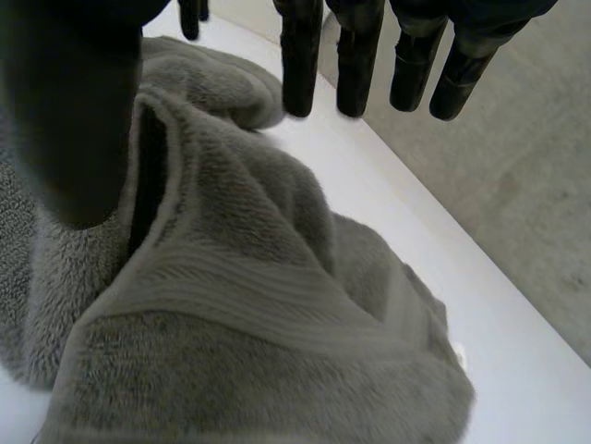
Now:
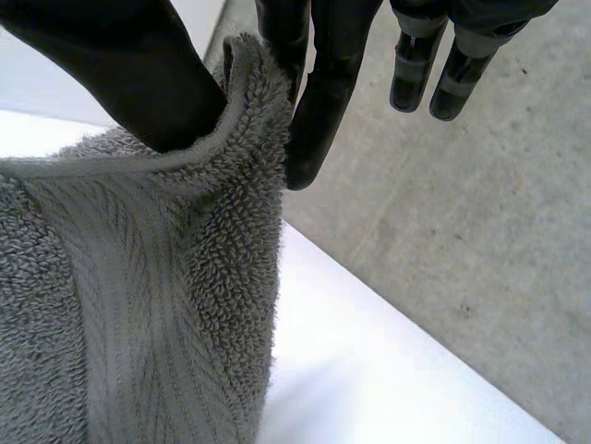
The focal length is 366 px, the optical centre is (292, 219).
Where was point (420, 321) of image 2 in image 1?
[520, 283]
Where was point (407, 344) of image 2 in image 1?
[505, 297]
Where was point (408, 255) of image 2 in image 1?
[526, 215]
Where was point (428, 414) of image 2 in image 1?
[520, 359]
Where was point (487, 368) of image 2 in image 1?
[584, 346]
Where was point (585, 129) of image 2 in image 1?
out of view
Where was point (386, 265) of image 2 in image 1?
[498, 220]
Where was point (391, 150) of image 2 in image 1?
[540, 101]
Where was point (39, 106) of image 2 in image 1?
out of view
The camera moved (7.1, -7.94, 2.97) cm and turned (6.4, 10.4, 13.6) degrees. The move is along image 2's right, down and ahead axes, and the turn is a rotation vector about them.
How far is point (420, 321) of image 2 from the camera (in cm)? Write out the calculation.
Match in image 1: (520, 283)
Lens distortion: small
Corrected for the turn = (520, 283) rotated by (-6.4, -10.4, -13.6) degrees = (452, 273)
Disparity in y = 273 - 321 = -48 px
Pixels from centre = 273 - 219 = 54 px
Depth = (focal length × move down - pixels from centre × move ahead) / disparity = (366 × (-7.94) - 54 × 2.97) / (-48) = (-2906.04 - 160.38) / (-48) = -3066.42 / (-48) = 63.9 cm
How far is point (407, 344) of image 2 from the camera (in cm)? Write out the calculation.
Match in image 1: (505, 297)
Lens distortion: small
Corrected for the turn = (505, 297) rotated by (-6.4, -10.4, -13.6) degrees = (443, 290)
Disparity in y = 290 - 344 = -54 px
Pixels from centre = 290 - 219 = 71 px
Depth = (focal length × move down - pixels from centre × move ahead) / disparity = (366 × (-7.94) - 71 × 2.97) / (-54) = (-2906.04 - 210.87) / (-54) = -3116.91 / (-54) = 57.7 cm
